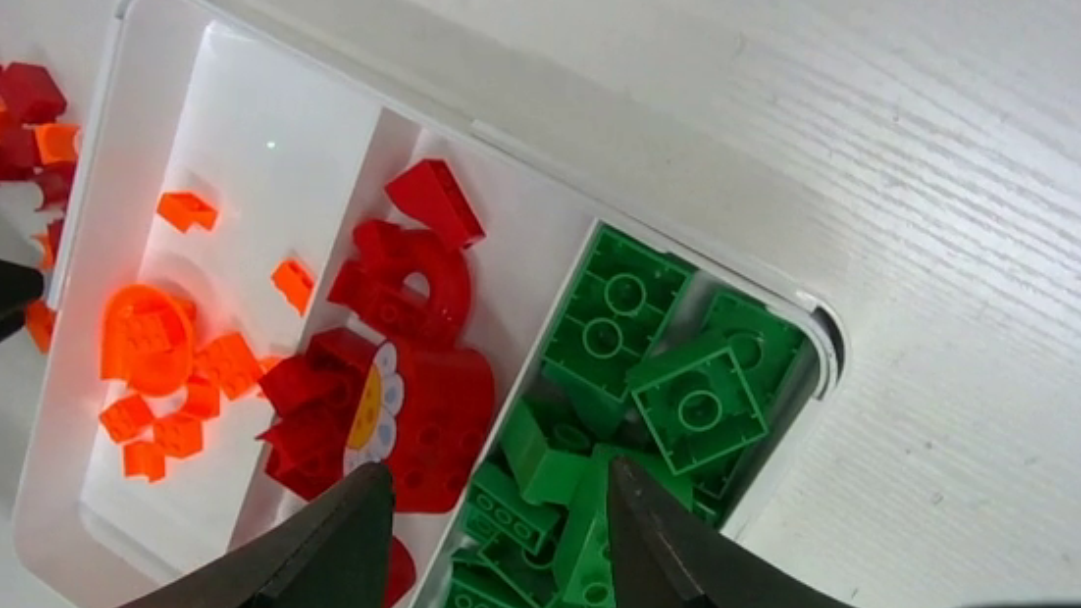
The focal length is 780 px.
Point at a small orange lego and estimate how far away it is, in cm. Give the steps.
Pixel: (183, 208)
Opposite edges: (157, 212), (216, 212)
Span in pixels = 216 - 157 = 59 px
Real span ≈ 2.2 cm
Depth = focal length · real span / span in pixels = 780 · 2.2 / 59 = 29.1 cm
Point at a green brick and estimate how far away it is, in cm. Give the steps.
Pixel: (693, 399)
Opposite edges: (672, 350), (721, 457)
Span in pixels = √((721 - 672)² + (457 - 350)²) = 118 px
Real span ≈ 3.5 cm
Depth = focal length · real span / span in pixels = 780 · 3.5 / 118 = 23.1 cm
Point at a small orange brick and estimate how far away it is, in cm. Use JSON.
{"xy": [126, 418], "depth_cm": 34.1}
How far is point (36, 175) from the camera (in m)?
0.338
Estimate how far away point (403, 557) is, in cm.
31.4
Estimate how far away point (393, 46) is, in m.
0.281
